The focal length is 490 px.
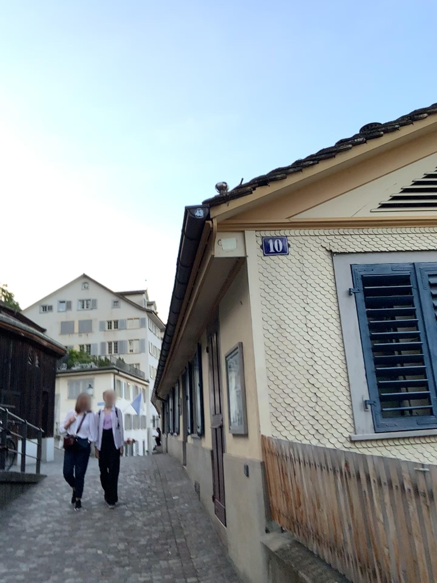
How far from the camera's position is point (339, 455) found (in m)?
2.11

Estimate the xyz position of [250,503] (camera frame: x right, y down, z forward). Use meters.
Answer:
(0.23, 1.54, 3.44)

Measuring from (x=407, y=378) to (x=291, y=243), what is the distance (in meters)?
1.36

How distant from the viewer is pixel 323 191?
4020 millimetres

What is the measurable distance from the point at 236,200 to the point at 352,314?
1244 mm

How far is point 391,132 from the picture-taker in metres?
3.96

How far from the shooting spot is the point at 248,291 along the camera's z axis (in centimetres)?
369

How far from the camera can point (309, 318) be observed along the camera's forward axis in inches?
146

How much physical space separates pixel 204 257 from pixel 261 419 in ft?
4.80

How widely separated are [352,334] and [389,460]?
6.51 feet

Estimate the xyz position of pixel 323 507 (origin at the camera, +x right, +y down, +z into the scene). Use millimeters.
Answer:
(510, 1074, 2346)

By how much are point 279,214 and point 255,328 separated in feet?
3.21

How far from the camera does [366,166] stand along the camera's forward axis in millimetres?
4121

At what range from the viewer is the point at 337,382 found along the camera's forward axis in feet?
11.7

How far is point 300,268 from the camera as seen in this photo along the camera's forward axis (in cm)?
380

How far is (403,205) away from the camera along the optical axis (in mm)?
3986

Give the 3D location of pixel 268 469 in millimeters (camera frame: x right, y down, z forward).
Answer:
(340, 1225, 3240)
